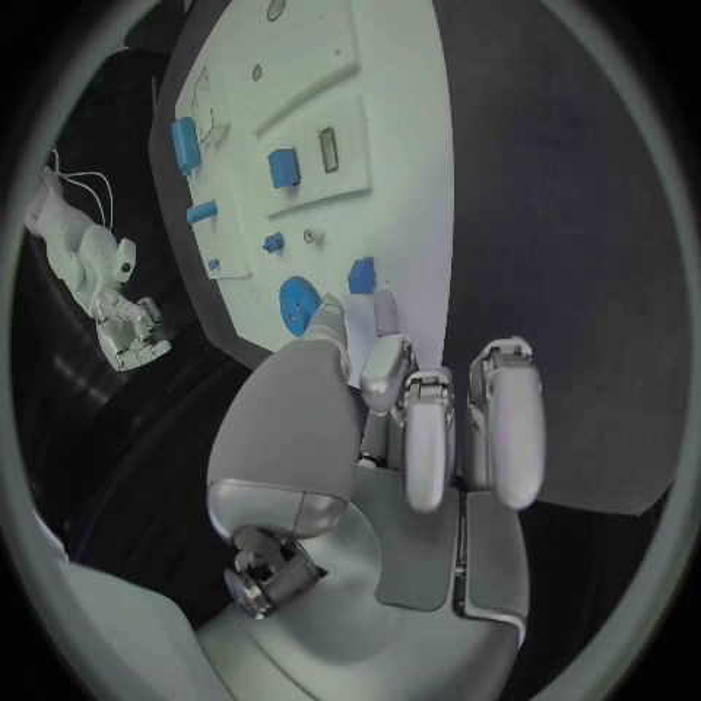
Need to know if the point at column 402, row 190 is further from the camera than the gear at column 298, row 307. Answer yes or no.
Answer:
No
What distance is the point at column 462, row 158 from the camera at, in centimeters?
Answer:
8.4cm, roughly.
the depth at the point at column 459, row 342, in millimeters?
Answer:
I'd estimate 147mm.
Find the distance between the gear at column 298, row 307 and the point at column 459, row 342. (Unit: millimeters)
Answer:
Looks like 147mm.
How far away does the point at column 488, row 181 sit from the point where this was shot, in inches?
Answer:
It's about 3.3in away.
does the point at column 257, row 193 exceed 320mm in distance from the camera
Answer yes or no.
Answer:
No
